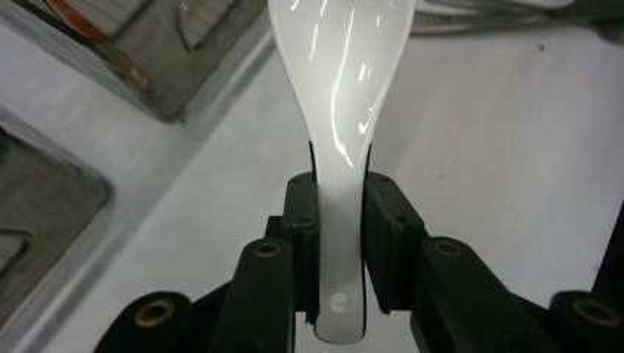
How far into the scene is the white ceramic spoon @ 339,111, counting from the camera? Around 8.2 cm
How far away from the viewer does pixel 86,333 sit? Around 16.2 cm
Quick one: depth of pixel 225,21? Around 18.0 cm
